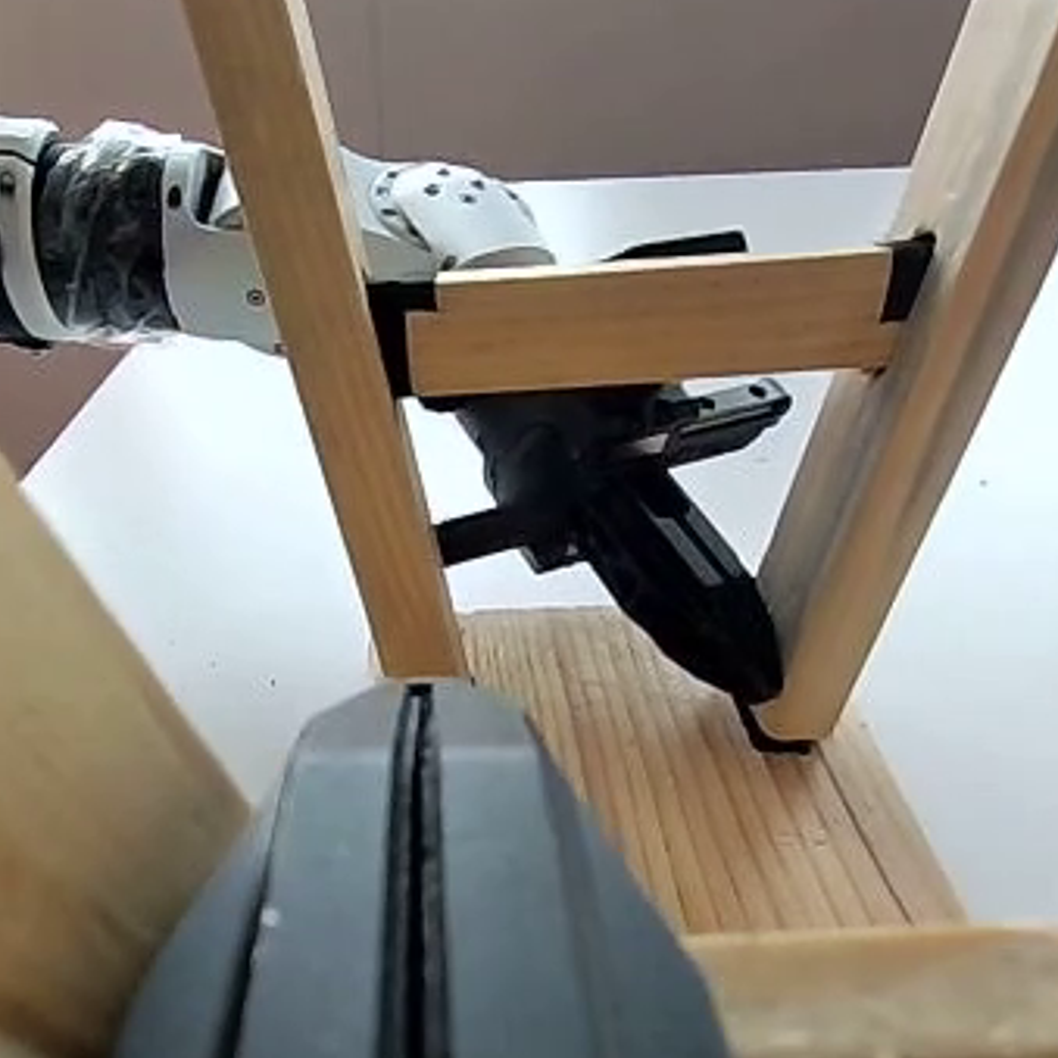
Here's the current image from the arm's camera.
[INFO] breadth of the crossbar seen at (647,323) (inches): 1
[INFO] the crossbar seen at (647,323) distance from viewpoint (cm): 21
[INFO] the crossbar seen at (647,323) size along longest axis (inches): 4
